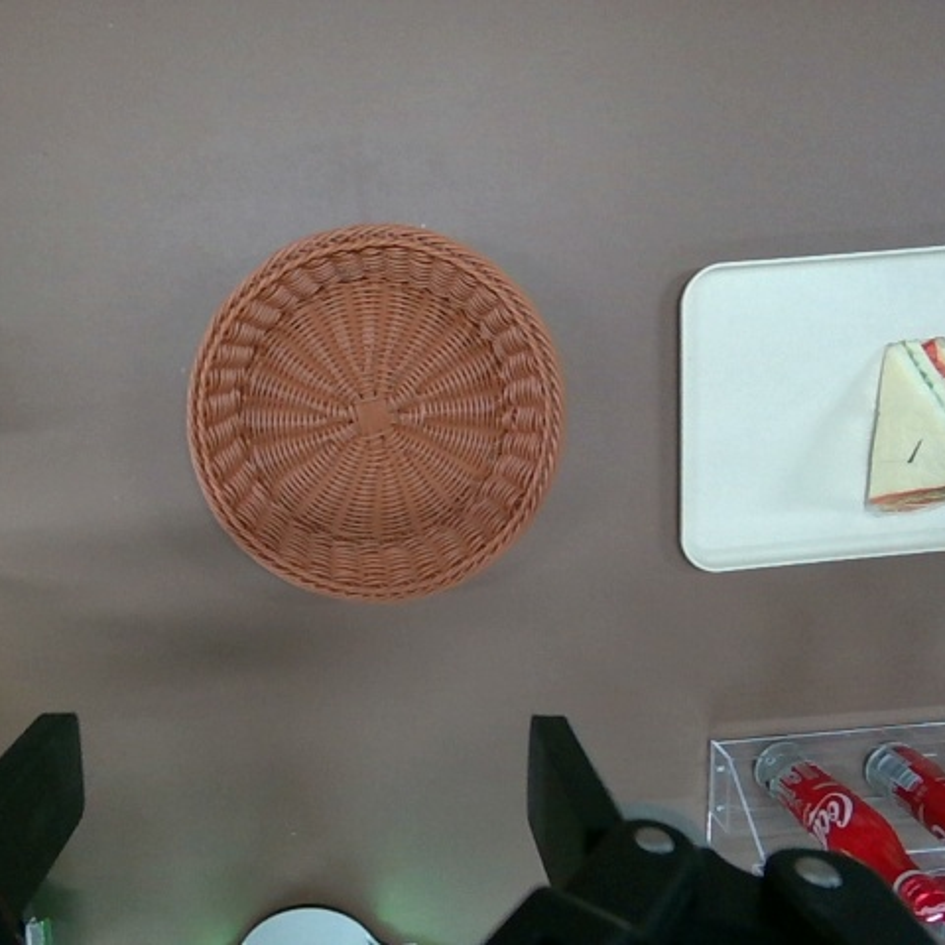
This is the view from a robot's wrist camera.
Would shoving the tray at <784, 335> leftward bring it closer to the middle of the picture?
yes
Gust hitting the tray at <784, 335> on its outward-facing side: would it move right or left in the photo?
left
